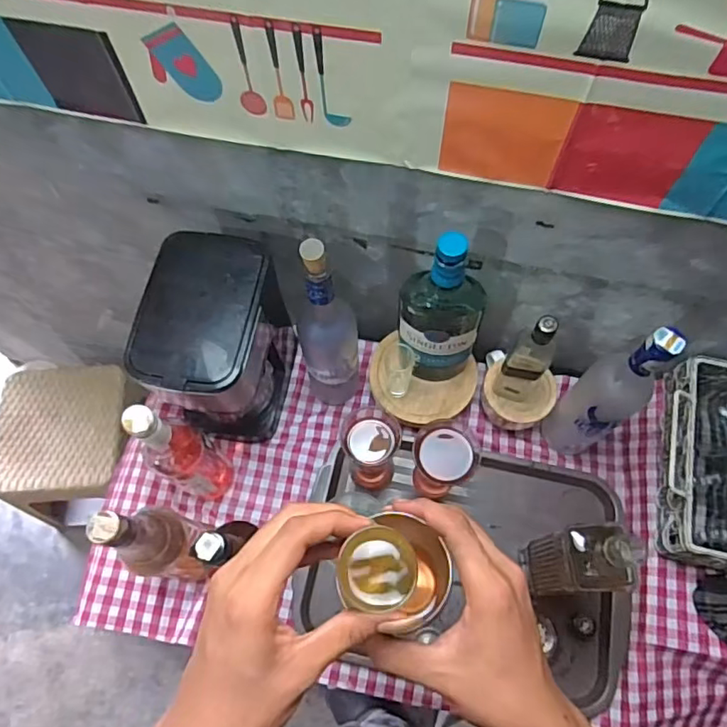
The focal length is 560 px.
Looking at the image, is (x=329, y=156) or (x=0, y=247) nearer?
(x=329, y=156)

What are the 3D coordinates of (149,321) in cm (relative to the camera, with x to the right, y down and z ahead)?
(-24.2, -4.8, 63.5)

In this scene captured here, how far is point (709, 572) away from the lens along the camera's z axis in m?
0.730

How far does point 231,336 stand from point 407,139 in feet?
0.940

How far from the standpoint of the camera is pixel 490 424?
0.836 meters

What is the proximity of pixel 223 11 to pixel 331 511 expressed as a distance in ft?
1.347

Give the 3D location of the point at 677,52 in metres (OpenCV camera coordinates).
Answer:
(0.224, -0.222, 0.400)

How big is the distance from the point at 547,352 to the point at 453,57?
0.356m

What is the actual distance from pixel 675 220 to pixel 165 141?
1.790 ft

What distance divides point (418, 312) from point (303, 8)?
34.1 cm

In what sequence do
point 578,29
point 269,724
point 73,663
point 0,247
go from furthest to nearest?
point 73,663 > point 0,247 > point 578,29 > point 269,724

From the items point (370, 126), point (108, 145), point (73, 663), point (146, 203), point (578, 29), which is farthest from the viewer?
point (73, 663)

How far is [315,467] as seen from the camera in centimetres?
82.5

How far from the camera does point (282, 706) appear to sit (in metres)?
0.303

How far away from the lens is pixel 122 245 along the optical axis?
0.888 meters

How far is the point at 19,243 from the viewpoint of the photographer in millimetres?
1010

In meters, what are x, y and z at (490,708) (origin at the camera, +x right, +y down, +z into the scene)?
(0.076, 0.206, 0.334)

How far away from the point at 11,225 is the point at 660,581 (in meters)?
1.126

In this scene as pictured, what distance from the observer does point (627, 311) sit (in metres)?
0.709

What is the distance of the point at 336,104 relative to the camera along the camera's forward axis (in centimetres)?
52.2

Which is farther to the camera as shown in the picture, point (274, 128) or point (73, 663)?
point (73, 663)

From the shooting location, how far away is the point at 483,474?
2.695 feet
